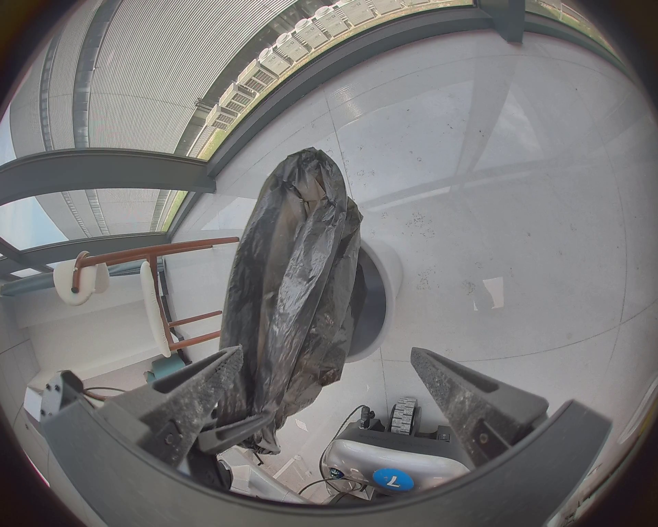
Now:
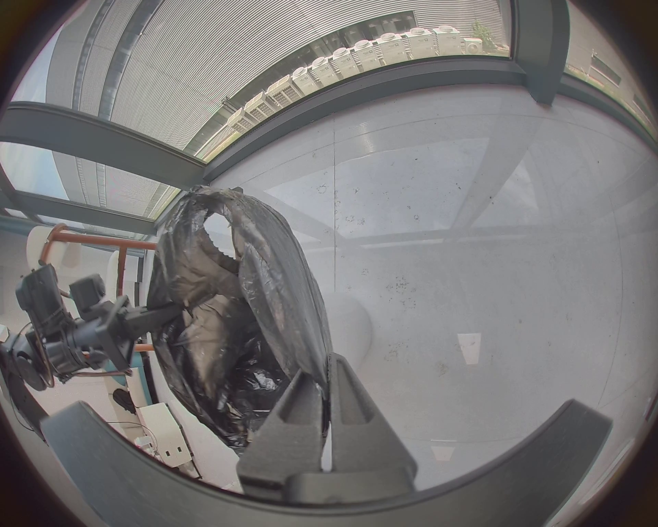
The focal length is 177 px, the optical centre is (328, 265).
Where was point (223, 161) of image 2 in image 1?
[222, 155]
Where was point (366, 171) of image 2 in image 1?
[366, 129]
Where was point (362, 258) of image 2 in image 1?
[379, 207]
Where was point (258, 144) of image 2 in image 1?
[254, 130]
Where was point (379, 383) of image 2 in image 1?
[417, 317]
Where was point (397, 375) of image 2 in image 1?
[432, 306]
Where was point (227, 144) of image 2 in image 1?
[223, 138]
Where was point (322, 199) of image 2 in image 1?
hidden
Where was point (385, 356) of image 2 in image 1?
[417, 291]
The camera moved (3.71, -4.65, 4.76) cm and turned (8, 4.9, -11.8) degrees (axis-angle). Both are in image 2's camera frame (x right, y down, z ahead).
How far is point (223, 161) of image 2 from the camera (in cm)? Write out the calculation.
In image 1: (222, 155)
Lens distortion: too large to triangulate
Depth by eye ~ 71.8 cm
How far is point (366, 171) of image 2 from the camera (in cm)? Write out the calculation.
In image 1: (366, 129)
Lens distortion: too large to triangulate
Depth by eye ~ 43.2 cm
